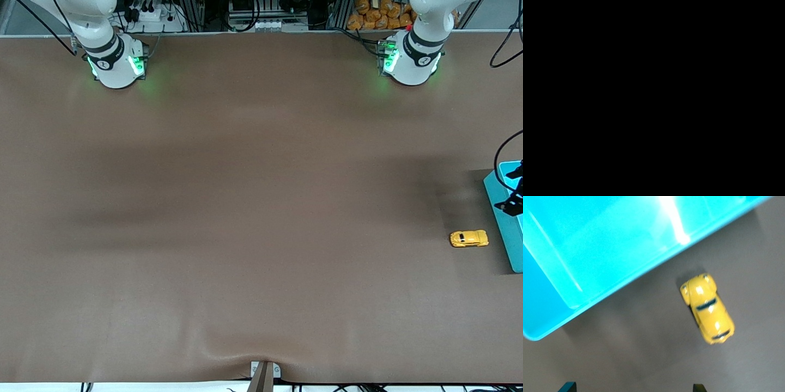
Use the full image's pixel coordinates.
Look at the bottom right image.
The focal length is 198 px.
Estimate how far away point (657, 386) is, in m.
0.353
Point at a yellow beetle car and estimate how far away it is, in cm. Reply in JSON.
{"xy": [707, 308], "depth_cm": 27.0}
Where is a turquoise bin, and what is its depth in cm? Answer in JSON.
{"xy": [543, 298], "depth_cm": 28.9}
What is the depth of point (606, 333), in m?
0.331
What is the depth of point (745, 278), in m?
0.285
